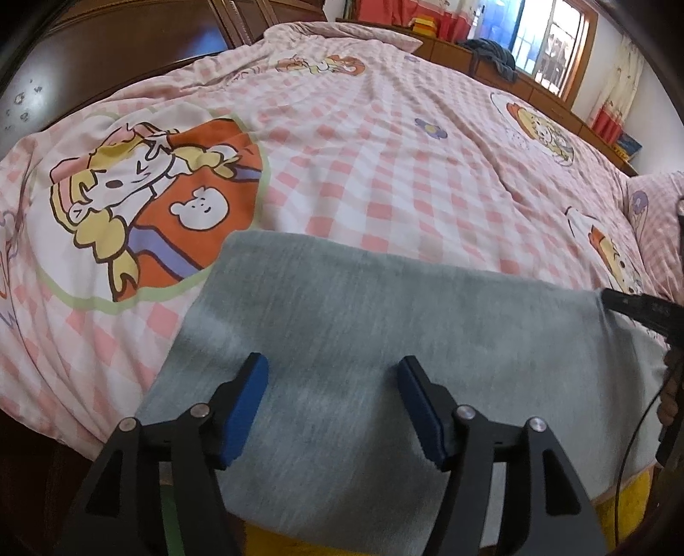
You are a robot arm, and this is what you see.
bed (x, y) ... column 385, row 180
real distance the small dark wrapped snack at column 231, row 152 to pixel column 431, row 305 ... Not visible.
